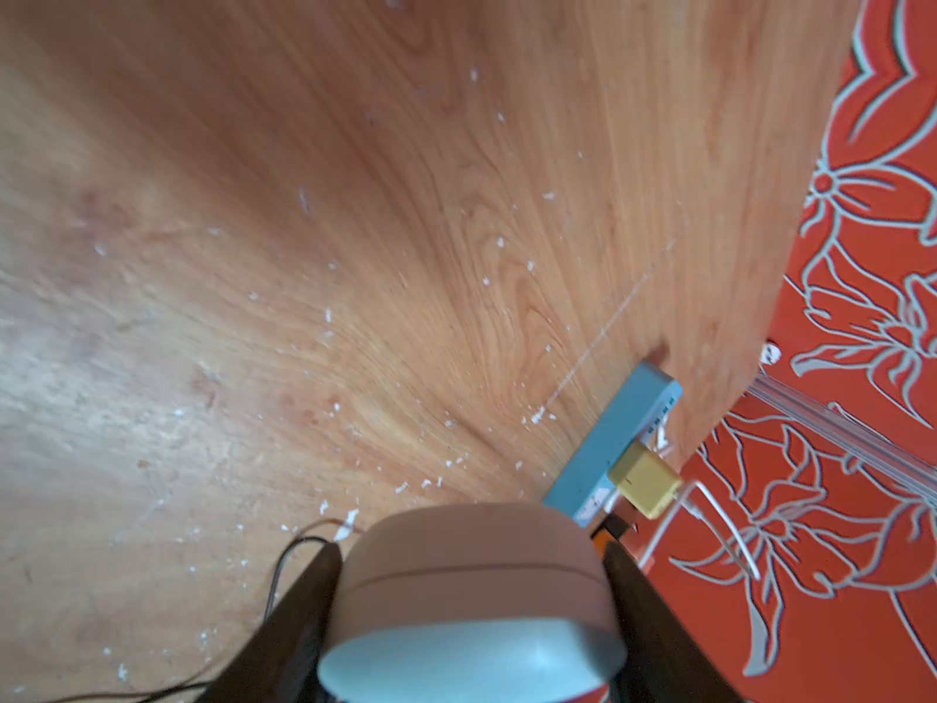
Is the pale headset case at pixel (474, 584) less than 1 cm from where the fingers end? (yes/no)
no

